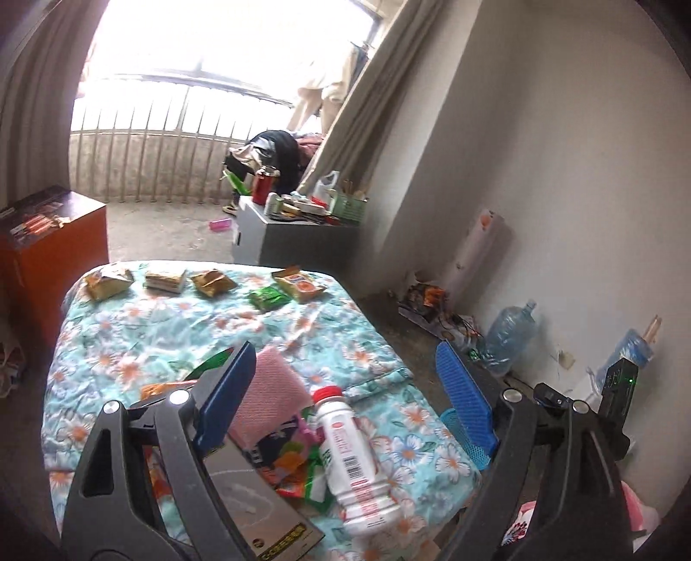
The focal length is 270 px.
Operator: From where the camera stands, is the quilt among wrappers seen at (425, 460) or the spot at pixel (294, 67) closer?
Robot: The quilt among wrappers seen at (425, 460).
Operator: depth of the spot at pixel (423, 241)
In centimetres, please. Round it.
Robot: About 175 cm.
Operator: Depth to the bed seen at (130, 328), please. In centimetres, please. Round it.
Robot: About 30 cm.
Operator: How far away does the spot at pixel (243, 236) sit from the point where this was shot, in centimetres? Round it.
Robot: About 128 cm.
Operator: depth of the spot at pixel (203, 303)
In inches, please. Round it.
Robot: About 17 in.
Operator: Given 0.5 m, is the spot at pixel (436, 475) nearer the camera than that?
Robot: Yes.
